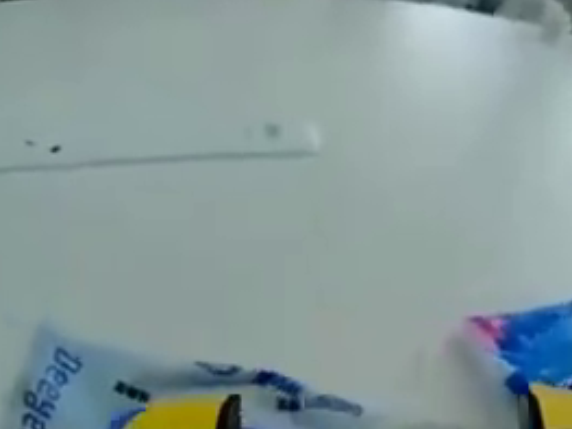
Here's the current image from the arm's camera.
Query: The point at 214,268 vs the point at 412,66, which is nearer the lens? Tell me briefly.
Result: The point at 214,268 is closer to the camera.
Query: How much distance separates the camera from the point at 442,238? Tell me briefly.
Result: Around 13.1 inches.
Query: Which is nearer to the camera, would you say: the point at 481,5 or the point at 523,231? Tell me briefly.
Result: The nearer one is the point at 523,231.
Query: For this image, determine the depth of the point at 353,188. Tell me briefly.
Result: 14.5 inches or so.
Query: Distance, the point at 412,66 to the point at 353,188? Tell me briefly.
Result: About 12.6 inches apart.
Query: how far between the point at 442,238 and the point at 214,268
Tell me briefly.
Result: I get 6.6 inches.
